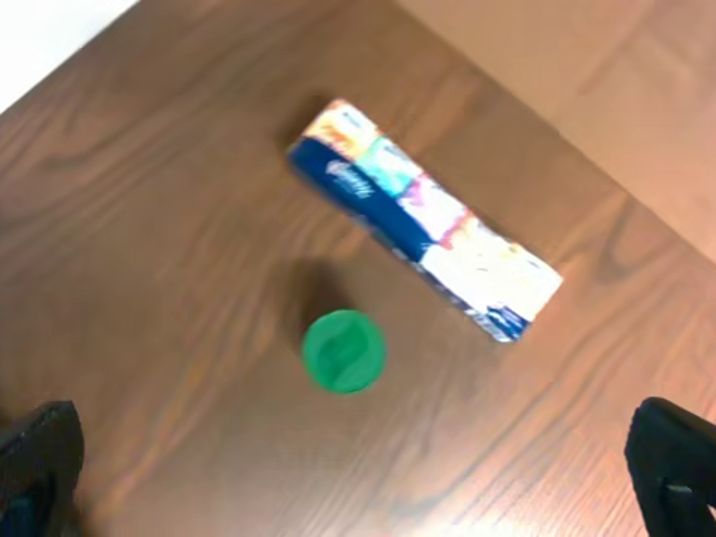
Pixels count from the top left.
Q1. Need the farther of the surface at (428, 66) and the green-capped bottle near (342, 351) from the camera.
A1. the surface at (428, 66)

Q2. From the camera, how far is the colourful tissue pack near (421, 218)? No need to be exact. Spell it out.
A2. forty-three centimetres

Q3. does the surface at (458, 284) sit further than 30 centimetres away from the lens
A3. yep

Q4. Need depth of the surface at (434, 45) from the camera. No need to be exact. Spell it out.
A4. fifty-three centimetres

